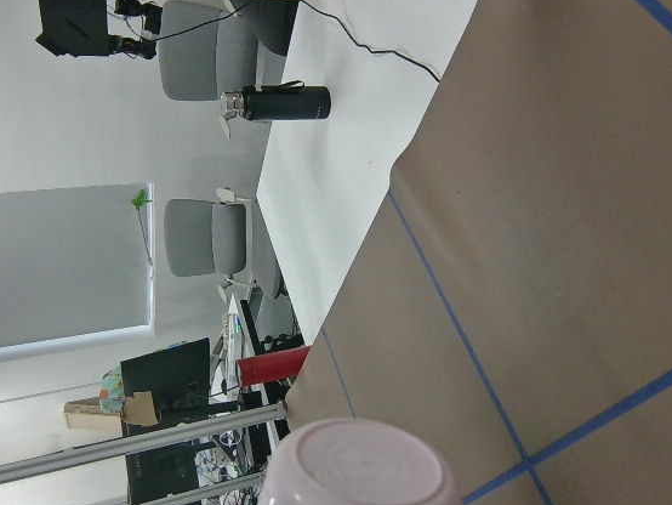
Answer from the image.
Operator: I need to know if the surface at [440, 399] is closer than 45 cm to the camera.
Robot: No.
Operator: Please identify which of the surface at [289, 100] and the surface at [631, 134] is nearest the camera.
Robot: The surface at [631, 134].
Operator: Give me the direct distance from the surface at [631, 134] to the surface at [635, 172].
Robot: 3.1 cm.
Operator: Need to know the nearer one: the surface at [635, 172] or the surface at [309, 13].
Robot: The surface at [635, 172].
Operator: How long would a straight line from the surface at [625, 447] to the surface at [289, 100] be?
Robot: 90.0 cm.
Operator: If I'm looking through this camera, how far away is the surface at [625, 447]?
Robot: 48.9 cm.
